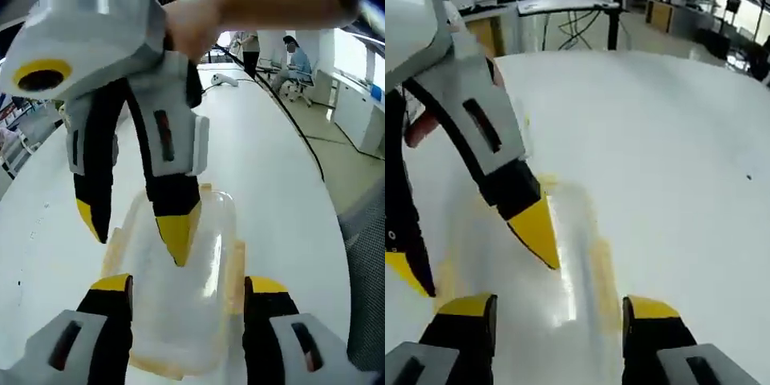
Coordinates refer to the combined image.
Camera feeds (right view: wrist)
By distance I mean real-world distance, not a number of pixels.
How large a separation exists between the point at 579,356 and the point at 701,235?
18.8 cm

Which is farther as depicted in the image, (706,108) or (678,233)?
(706,108)

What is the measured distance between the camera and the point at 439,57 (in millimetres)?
65

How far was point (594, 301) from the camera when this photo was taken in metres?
0.193

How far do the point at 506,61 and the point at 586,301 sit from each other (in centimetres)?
58.3

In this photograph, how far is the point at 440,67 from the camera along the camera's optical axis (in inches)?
2.76

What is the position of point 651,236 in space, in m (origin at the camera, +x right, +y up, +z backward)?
(0.082, -0.047, -0.235)

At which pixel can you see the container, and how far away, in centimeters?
[545,360], 15.7 centimeters

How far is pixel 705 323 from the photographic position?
0.582ft

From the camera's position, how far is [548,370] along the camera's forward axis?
15.2cm

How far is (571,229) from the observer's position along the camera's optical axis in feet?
0.774

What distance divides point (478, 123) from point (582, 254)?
16.9 cm

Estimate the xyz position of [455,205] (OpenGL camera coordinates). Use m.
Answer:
(-0.146, -0.016, -0.244)

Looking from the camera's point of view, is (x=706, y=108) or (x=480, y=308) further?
(x=706, y=108)

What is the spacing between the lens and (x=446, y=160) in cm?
28.5

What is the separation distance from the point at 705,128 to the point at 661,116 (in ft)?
0.309

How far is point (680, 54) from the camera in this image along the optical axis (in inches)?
110.43

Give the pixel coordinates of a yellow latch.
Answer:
[602, 259]

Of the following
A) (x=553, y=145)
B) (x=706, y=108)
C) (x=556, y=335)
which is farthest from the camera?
(x=706, y=108)
